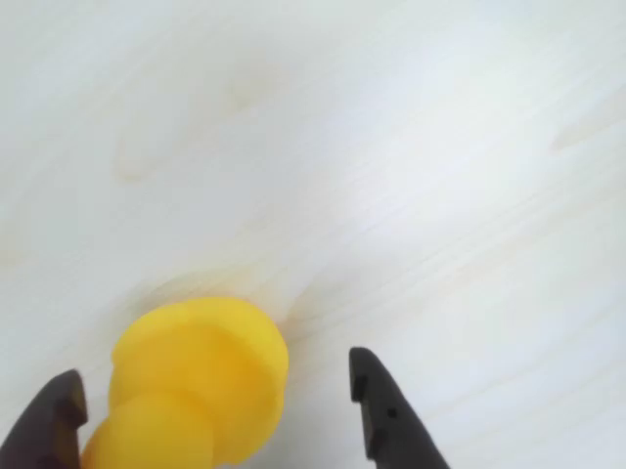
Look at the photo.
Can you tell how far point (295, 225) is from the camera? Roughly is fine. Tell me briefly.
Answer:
Somewhere near 14 centimetres.
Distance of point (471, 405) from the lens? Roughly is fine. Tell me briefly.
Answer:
Approximately 14 centimetres.
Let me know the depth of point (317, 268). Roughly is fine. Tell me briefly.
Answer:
About 14 centimetres from the camera.
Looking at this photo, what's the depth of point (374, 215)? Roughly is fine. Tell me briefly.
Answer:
Roughly 14 centimetres.
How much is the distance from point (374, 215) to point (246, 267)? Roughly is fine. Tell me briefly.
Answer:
Approximately 6 centimetres.
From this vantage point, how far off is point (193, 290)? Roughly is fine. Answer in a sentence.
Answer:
It's 14 centimetres away.
